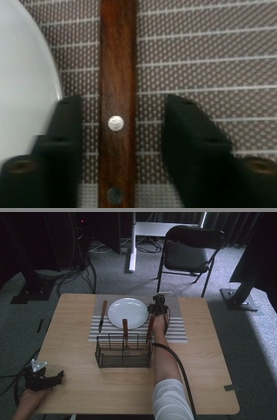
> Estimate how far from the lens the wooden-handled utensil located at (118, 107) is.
0.12 m.
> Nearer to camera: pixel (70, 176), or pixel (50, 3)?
Pixel (70, 176).
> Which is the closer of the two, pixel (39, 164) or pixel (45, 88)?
Pixel (39, 164).
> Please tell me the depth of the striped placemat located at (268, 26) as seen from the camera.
0.13 m.
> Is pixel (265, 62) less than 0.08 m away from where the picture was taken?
No.
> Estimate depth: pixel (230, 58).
0.13 m.
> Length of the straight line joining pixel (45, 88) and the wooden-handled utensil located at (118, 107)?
0.03 m.
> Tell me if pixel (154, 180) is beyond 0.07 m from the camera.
Yes.
